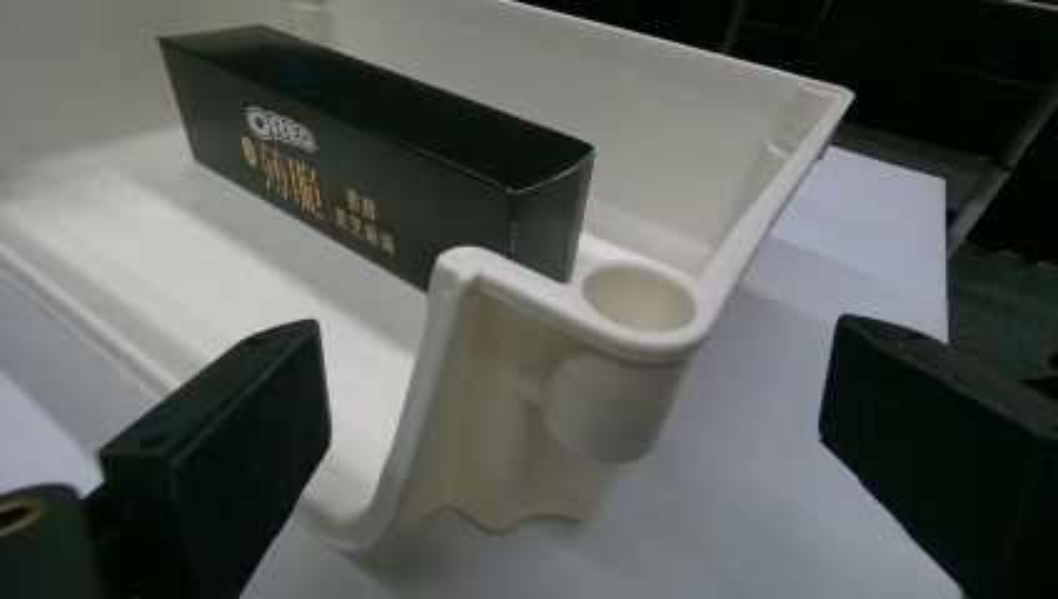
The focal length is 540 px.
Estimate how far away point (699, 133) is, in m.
0.23
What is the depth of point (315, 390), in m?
0.09
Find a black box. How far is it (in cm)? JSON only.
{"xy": [375, 160], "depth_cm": 17.8}
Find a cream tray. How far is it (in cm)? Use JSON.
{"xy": [637, 300], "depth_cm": 8.2}
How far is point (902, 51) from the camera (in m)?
1.59
